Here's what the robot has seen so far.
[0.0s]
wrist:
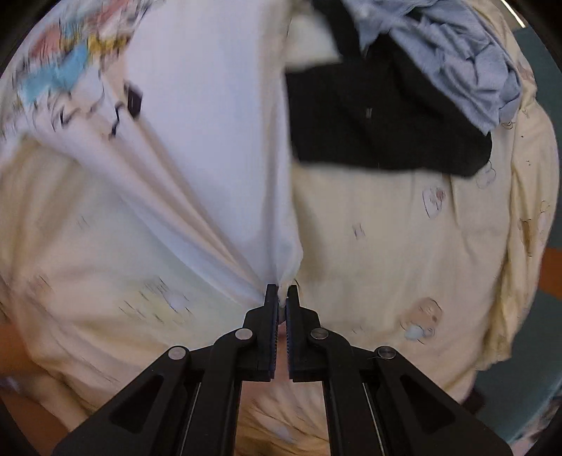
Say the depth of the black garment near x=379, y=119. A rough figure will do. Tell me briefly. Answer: Somewhere near 11 cm.
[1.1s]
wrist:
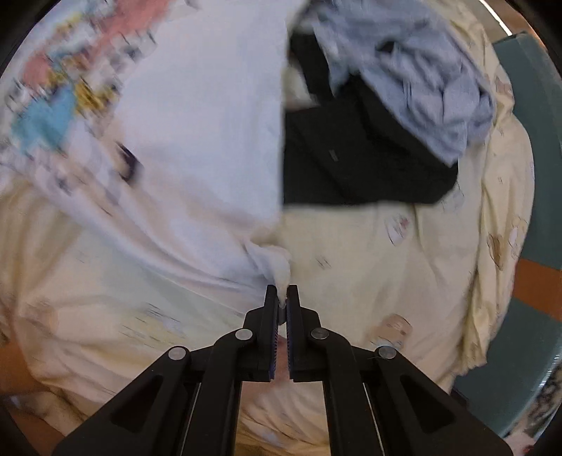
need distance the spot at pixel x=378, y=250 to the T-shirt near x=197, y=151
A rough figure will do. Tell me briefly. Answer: That's roughly 14 cm.
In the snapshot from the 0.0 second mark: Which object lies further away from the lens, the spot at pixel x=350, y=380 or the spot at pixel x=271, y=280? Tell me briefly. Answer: The spot at pixel x=271, y=280 sits farther back.
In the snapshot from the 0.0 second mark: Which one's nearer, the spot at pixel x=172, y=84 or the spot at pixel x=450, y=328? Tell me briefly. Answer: The closer one is the spot at pixel x=172, y=84.
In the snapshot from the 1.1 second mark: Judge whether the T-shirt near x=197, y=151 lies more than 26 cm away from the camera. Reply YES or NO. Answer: NO
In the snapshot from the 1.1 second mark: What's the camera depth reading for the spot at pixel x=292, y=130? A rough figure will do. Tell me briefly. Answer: About 13 cm.
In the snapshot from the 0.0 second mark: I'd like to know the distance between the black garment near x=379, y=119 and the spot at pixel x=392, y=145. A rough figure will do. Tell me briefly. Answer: Just about 2 cm.
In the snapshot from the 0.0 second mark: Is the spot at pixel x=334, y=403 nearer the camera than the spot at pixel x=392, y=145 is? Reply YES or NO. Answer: YES
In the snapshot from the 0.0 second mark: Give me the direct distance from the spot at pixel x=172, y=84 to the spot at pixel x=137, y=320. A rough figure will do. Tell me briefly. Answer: Somewhere around 18 cm.
